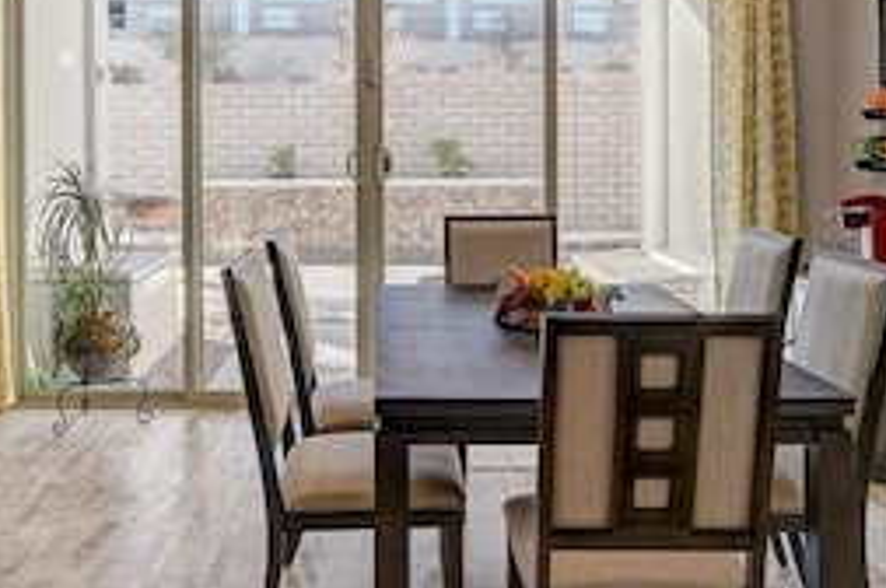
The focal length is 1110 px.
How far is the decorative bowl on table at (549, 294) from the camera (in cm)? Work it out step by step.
Edge pixels: (495, 302), (606, 294)
Physical size ≈ 30.8 cm
Size in the image = √((606 − 495)² + (302 − 294)²) = 111 px
Distance = focal length × physical size ÷ size in the image = 1110 × 30.8 ÷ 111 = 308.0 cm
